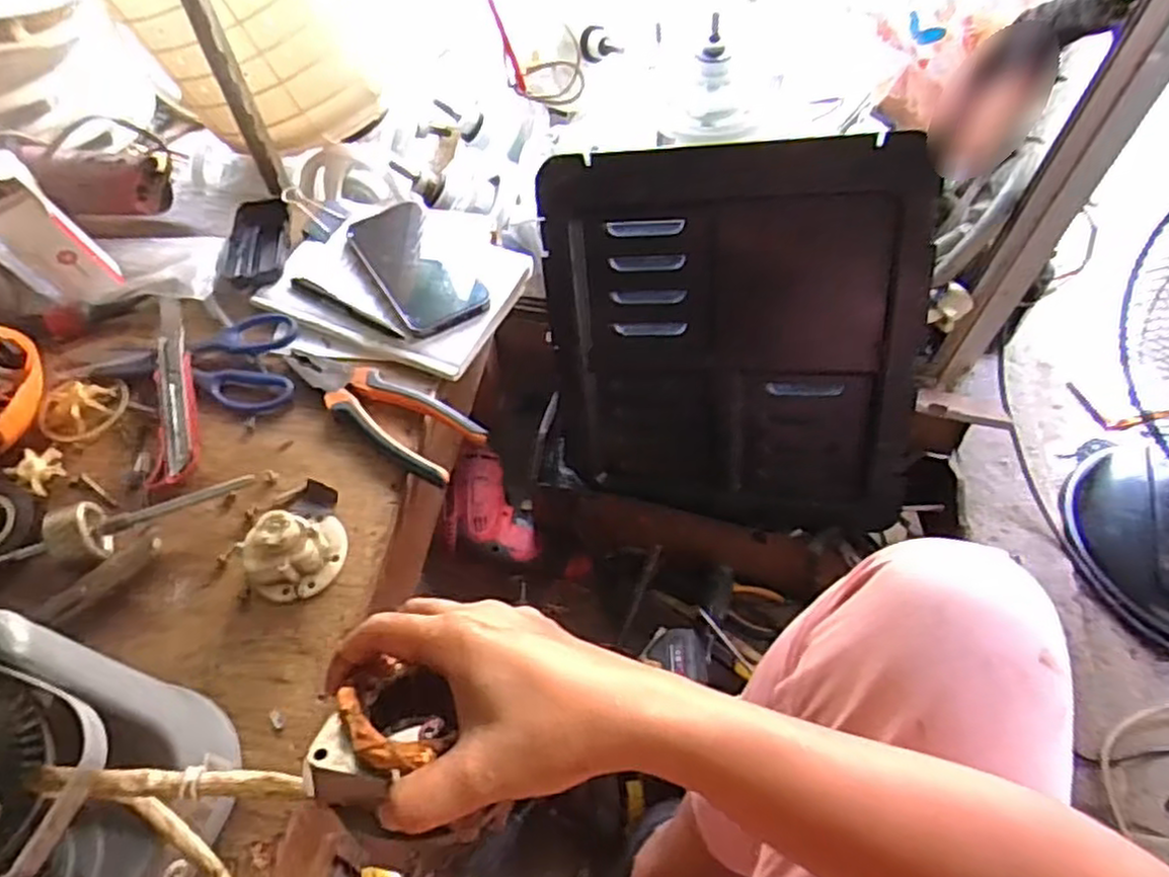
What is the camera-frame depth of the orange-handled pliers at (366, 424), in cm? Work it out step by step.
Edges: (287, 358), (486, 443)
Physical size across the line of sight ≈ 17.8 cm
Size in pixels = sqrt((486 - 287)^2 + (443 - 358)^2) = 216 px
Focal length ≈ 730 px
Depth = focal length * physical size / size in pixels = 730 * 17.8 / 216 = 60.2 cm
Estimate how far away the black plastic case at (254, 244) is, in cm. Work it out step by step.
Edges: (274, 198), (243, 290)
Physical size across the line of sight ≈ 9.3 cm
Size in pixels = sqrt((274 - 243)^2 + (290 - 198)^2) = 97 px
Depth = focal length * physical size / size in pixels = 730 * 9.3 / 97 = 70.0 cm
